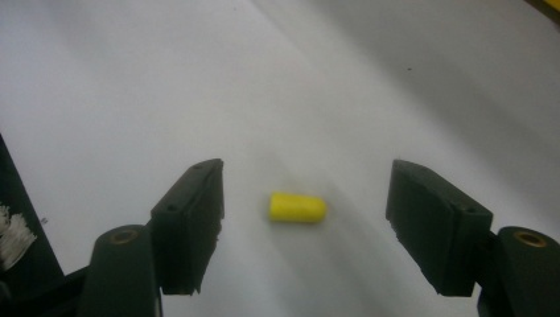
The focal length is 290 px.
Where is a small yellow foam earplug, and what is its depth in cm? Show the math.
Pixel: (296, 208)
Endpoints: (269, 206), (325, 209)
Span in pixels = √((325 - 269)² + (209 - 206)²) = 56 px
Actual span ≈ 2.4 cm
Distance from the camera = focal length · actual span / span in pixels = 290 · 2.4 / 56 = 12.4 cm
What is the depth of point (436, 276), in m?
0.073
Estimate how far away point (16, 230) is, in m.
0.132
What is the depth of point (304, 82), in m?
0.155
